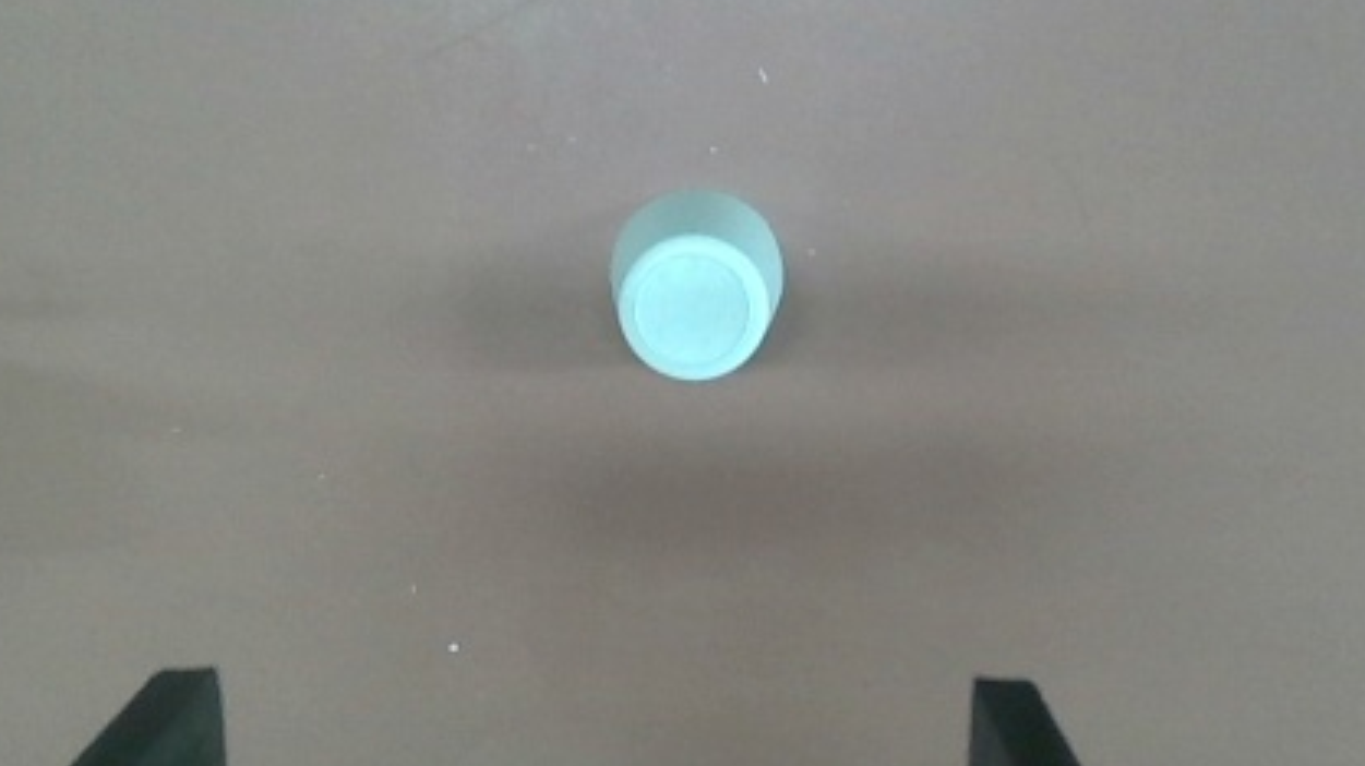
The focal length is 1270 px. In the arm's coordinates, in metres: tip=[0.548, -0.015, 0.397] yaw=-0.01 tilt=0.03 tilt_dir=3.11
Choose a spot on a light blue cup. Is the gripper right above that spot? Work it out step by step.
Light blue cup: at (695, 260)
Spot straight below the gripper: (677, 309)
Error right in the picture ≈ 0.007 m
Error up in the picture ≈ 0.019 m
Picture right, in the arm's axes = (cos(yaw), sin(yaw)) = (cos(-0.01), sin(-0.01)) = (1.000, -0.010)
Picture up, in the arm's axes = (-sin(yaw), cos(yaw)) = (0.010, 1.000)
Move = error right × picture right + error up × picture up = 0.007 × (1.000, -0.010) + 0.019 × (0.010, 1.000) = (0.007, 0.019) m
New position = tip + move = (0.548, -0.015) + (0.007, 0.019) = (0.555, 0.004) m
Length of the move = √(0.007² + 0.019²) = 0.02025 m
Lined up (within 0.02 m)? 0.02025 ≥ 0.02, so no
